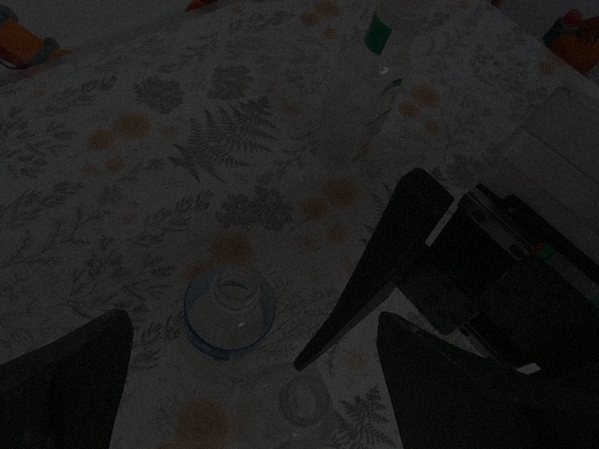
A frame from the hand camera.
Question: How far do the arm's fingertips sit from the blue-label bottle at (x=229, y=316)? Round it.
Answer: 12 cm.

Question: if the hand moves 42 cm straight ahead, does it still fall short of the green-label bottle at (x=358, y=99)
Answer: No.

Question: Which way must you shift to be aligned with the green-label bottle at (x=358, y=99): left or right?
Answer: Right.

